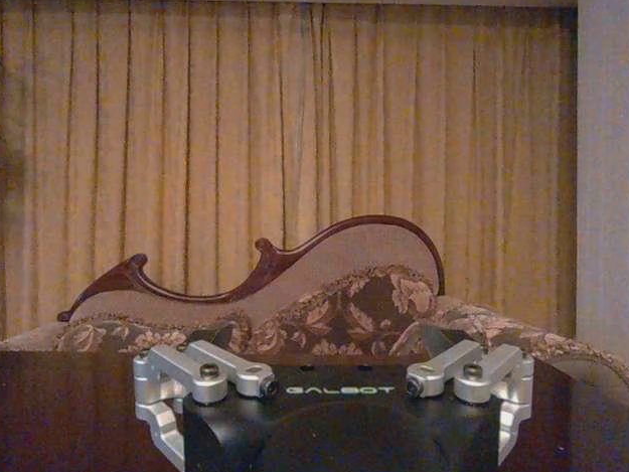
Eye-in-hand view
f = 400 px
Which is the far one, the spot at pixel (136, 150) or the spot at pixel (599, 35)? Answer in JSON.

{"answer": "spot at pixel (136, 150)"}

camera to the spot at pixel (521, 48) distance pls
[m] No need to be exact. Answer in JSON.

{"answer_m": 2.4}

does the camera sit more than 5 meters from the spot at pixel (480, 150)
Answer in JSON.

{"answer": false}

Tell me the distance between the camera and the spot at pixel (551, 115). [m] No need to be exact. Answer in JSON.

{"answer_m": 2.3}

